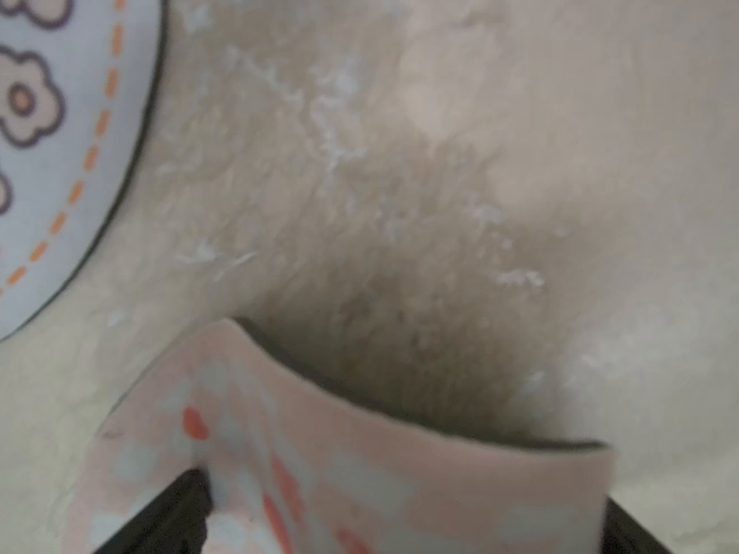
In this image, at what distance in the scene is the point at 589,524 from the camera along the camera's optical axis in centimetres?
6.7

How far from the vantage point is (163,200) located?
0.087 meters

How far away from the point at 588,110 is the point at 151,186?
9.8cm

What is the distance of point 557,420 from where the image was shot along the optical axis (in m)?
0.093

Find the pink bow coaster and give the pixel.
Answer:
(372, 472)

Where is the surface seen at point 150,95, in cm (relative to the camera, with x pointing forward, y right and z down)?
(8.3, -4.7, -3.6)

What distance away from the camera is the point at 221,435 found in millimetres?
85

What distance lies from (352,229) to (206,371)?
1.75 inches

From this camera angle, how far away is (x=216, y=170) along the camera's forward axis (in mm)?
85

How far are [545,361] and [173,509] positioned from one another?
0.296 ft

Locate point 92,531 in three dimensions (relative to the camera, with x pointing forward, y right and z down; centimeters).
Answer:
(9.9, -7.2, 6.2)

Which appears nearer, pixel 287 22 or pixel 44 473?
pixel 287 22

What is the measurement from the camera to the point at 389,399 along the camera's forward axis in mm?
93

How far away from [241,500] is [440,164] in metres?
0.082

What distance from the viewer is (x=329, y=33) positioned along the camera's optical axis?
0.079 metres

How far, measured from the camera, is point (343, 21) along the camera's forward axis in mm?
79
